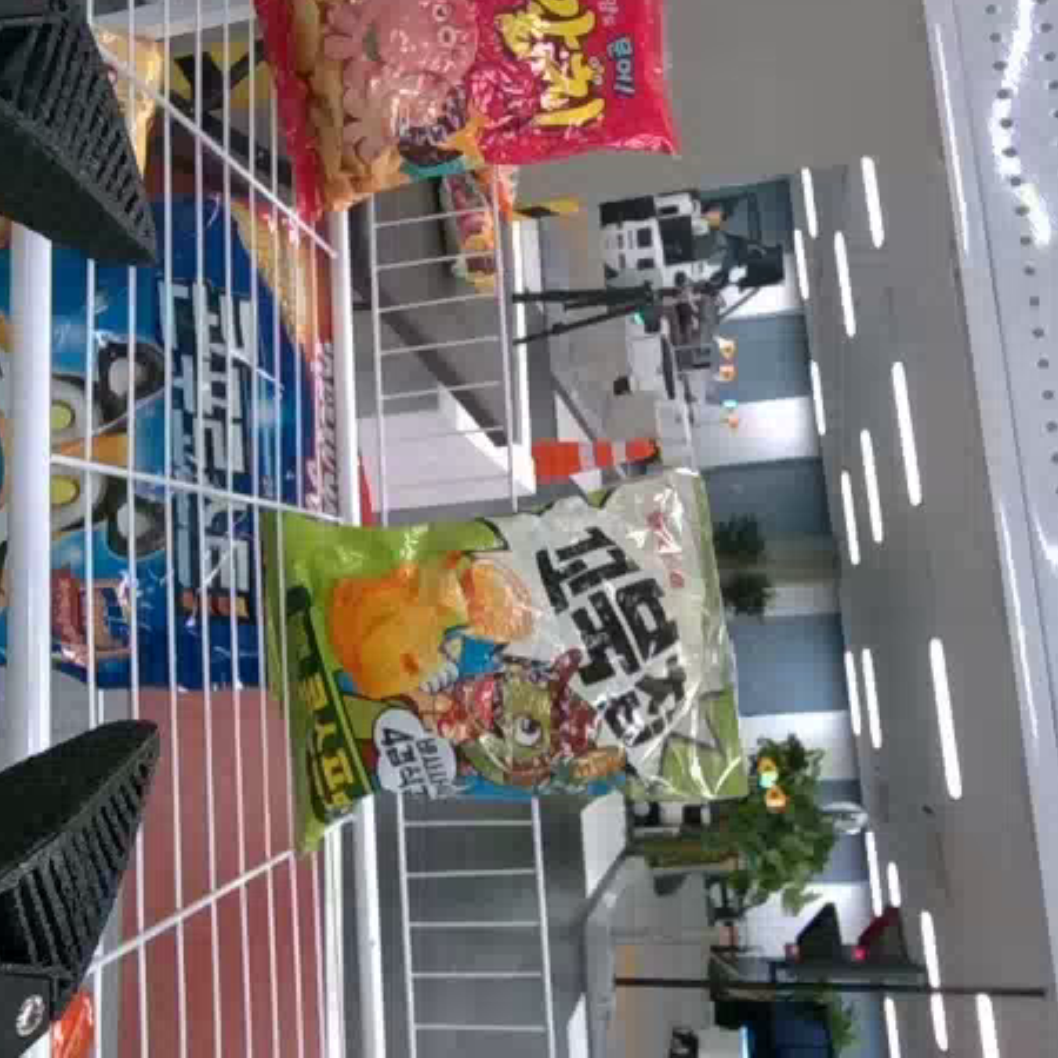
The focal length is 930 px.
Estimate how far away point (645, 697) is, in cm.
44.0
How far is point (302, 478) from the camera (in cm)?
51.3
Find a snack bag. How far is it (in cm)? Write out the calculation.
Pixel: (436, 52)
Endpoints: (277, 71), (661, 40)
Apparent span = sqrt((661 - 277)^2 + (71 - 40)^2) = 385 px
Actual span: about 21.6 cm
Depth = focal length * actual span / apparent span = 930 * 21.6 / 385 = 52.2 cm
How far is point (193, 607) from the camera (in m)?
0.48
